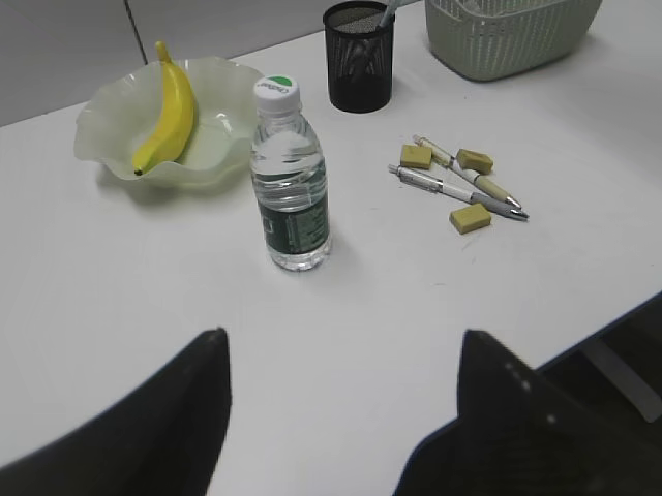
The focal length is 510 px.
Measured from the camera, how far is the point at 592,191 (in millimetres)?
501

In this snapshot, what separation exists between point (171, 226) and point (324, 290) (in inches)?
6.73

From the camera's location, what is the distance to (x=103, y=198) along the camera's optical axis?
1.735 feet

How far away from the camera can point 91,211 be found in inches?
20.33

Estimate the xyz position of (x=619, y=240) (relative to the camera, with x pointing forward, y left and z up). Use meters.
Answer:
(0.459, -0.257, -0.011)

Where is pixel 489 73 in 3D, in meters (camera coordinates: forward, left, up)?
(0.625, -0.193, 0.189)

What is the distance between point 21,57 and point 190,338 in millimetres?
419

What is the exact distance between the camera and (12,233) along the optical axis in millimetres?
501

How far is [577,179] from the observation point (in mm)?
514

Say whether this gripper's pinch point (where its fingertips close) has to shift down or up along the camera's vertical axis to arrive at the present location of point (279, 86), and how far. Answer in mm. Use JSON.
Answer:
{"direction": "up", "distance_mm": 130}

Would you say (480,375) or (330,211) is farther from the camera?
(330,211)

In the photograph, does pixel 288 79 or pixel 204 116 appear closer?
pixel 288 79

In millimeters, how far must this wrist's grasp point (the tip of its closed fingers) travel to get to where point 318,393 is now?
268

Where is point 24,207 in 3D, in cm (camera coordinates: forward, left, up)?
(52.6, 31.5, 2.2)

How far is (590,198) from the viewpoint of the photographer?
0.495 meters

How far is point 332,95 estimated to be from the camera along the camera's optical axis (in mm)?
619

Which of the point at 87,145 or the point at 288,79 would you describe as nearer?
the point at 288,79

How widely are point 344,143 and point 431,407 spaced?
31.2 centimetres

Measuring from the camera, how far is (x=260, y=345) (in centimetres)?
40.2

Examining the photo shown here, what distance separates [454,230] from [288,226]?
166 millimetres

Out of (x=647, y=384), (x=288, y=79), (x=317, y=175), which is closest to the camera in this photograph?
(x=288, y=79)

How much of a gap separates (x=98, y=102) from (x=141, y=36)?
0.137m

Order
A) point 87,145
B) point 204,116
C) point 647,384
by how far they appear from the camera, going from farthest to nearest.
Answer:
point 647,384 → point 204,116 → point 87,145

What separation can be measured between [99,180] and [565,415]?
55.3 centimetres

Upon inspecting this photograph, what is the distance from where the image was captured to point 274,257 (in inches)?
17.60

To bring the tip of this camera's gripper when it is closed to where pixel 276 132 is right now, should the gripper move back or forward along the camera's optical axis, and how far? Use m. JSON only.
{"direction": "forward", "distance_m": 0.235}

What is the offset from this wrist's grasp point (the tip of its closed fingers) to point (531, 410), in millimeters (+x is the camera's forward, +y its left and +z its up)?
(-37, -30, 6)
